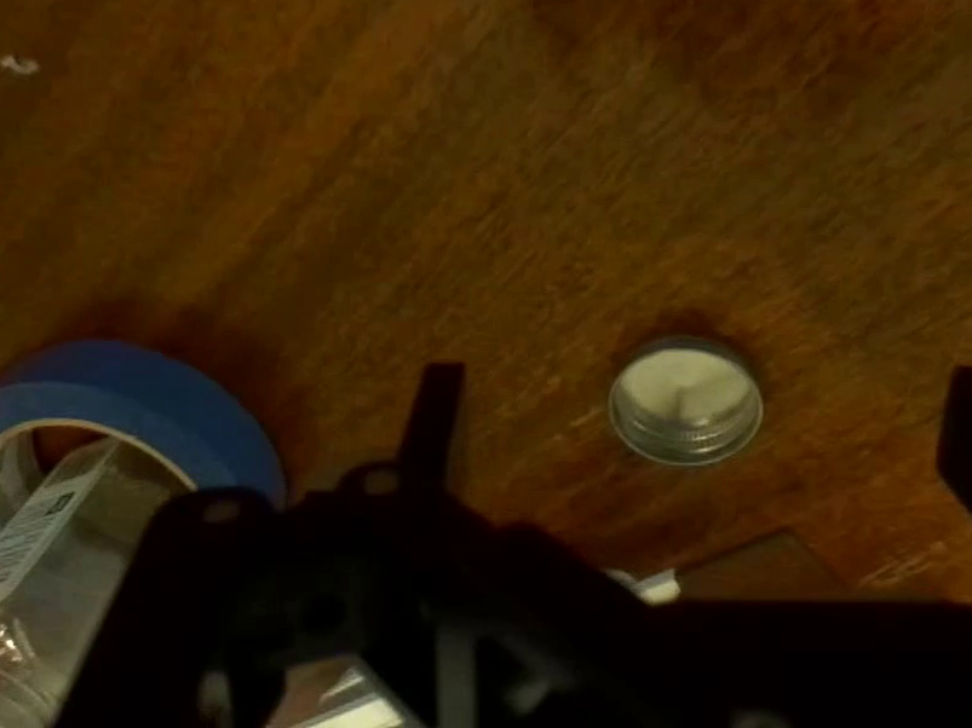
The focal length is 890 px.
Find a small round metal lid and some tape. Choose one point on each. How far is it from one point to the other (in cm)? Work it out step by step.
Small round metal lid: at (684, 402), depth ≈ 26.9 cm
Tape: at (153, 397), depth ≈ 27.4 cm
Gap in the image plane ≈ 16.3 cm
Depth gap = 27.4 − 26.9 = 0.5 cm
Total distance = √(gap in the image plane² + depth gap²) = √(16.3² + 0.5²) = 16.3 cm
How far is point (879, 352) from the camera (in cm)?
25.1
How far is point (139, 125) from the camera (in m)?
0.246
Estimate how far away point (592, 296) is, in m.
0.254
